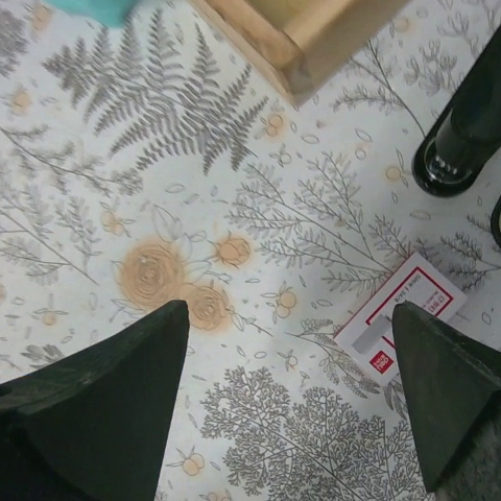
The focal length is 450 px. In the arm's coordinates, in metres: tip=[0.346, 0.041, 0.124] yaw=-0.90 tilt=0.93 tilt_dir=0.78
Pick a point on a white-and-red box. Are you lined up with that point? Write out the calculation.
White-and-red box: at (419, 286)
Going straight down, the gripper lands at: (322, 296)
Error right in the picture ~ 0.054 m
Error up in the picture ~ 0.006 m
Picture right, in the arm's axes = (cos(yaw), sin(yaw)) = (cos(-0.90), sin(-0.90)) = (0.622, -0.783)
Picture up, in the arm's axes = (-sin(yaw), cos(yaw)) = (0.783, 0.622)
Move = error right * picture right + error up * picture up = 0.054 * (0.622, -0.783) + 0.006 * (0.783, 0.622) = (0.038, -0.039) m
Goal = tip + move = (0.346, 0.041) + (0.038, -0.039) = (0.384, 0.002) m
Distance to move = sqrt(0.038**2 + (-0.039)**2) = 0.054 m
Lined up (within 0.02 m)? 0.054 >= 0.02, so no
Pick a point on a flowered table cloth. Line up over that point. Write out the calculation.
Flowered table cloth: at (153, 188)
Going straight down, the gripper lands at: (322, 296)
Error right in the picture ~ -0.107 m
Error up in the picture ~ 0.068 m
Picture right, in the arm's axes = (cos(yaw), sin(yaw)) = (cos(-0.90), sin(-0.90)) = (0.622, -0.783)
Picture up, in the arm's axes = (-sin(yaw), cos(yaw)) = (0.783, 0.622)
Move = error right * picture right + error up * picture up = -0.107 * (0.622, -0.783) + 0.068 * (0.783, 0.622) = (-0.013, 0.126) m
Goal = tip + move = (0.346, 0.041) + (-0.013, 0.126) = (0.333, 0.167) m
Distance to move = sqrt((-0.013)**2 + 0.126**2) = 0.127 m
Lined up already (within 0.02 m)? 0.127 >= 0.02, so no
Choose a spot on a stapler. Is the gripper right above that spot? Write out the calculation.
Stapler: at (488, 103)
Going straight down, the gripper lands at: (322, 296)
Error right in the picture ~ 0.079 m
Error up in the picture ~ 0.085 m
Picture right, in the arm's axes = (cos(yaw), sin(yaw)) = (cos(-0.90), sin(-0.90)) = (0.622, -0.783)
Picture up, in the arm's axes = (-sin(yaw), cos(yaw)) = (0.783, 0.622)
Move = error right * picture right + error up * picture up = 0.079 * (0.622, -0.783) + 0.085 * (0.783, 0.622) = (0.116, -0.009) m
Goal = tip + move = (0.346, 0.041) + (0.116, -0.009) = (0.462, 0.032) m
Distance to move = sqrt(0.116**2 + (-0.009)**2) = 0.116 m
Lined up (within 0.02 m)? 0.116 >= 0.02, so no
